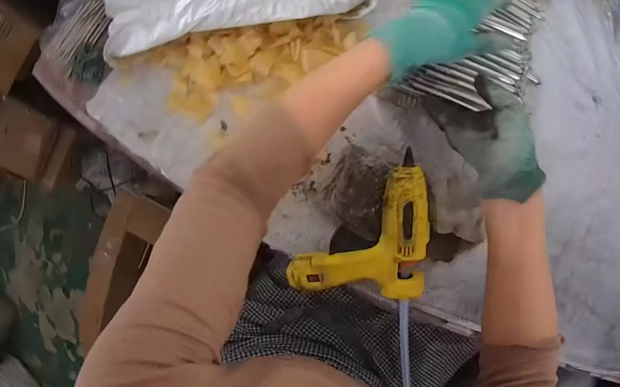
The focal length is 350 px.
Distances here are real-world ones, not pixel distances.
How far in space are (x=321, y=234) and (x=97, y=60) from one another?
447mm

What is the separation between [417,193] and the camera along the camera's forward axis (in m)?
0.356

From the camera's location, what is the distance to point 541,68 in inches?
17.38

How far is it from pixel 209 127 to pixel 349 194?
0.214 m

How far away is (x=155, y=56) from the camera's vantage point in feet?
1.546

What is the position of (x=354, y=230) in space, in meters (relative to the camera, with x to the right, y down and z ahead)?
(0.053, 0.045, 0.413)

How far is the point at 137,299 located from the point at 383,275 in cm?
27.0

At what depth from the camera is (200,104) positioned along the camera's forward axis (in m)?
0.465

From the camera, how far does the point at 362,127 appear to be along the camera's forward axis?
45.4 cm

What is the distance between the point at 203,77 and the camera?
1.509ft

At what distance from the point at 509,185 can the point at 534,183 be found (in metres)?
0.024

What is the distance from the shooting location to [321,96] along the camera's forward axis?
11.25 inches

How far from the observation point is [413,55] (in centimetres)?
28.7

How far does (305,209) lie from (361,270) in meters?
0.106

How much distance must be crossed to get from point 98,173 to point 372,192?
0.773 m

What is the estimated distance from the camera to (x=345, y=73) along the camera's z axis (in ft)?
0.939

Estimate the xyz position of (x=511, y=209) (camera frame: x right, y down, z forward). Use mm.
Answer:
(178, 18, 275)

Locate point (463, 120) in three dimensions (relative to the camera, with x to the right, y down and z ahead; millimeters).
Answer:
(159, -75, 334)
